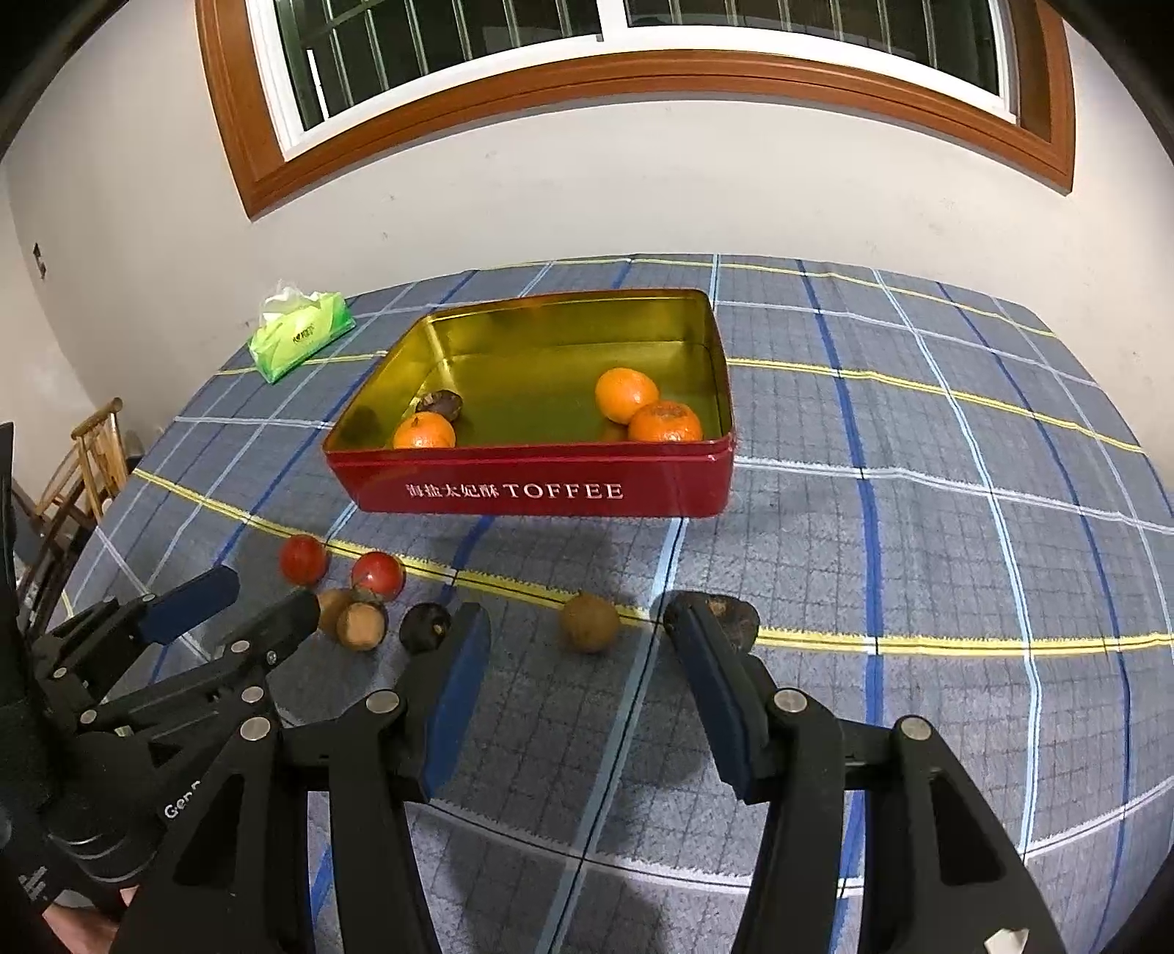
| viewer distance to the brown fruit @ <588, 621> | 18 centimetres. |
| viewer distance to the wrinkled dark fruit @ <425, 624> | 19 centimetres. |
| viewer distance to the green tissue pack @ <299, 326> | 44 centimetres. |
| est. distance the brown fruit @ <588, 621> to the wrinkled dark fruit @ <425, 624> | 7 centimetres. |
